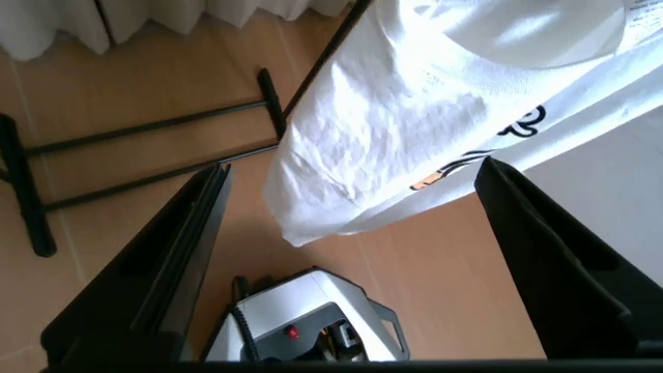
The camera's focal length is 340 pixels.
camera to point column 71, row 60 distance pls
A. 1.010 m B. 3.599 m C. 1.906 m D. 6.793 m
A

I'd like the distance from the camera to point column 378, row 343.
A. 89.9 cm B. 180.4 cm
A

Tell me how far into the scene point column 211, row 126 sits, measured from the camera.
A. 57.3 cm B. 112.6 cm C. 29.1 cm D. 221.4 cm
B

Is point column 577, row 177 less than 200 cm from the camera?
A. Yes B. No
A

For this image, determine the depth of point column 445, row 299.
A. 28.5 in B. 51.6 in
B

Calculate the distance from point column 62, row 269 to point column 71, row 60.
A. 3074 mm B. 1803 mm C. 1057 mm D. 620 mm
D

